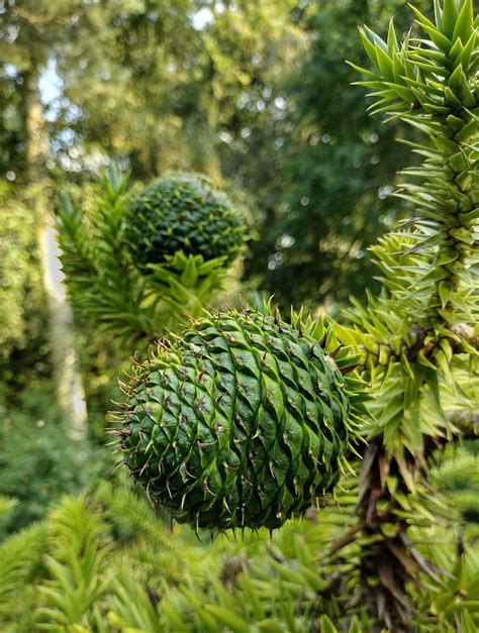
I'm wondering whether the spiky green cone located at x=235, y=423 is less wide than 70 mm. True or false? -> false
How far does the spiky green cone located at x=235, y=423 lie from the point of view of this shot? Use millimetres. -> 541
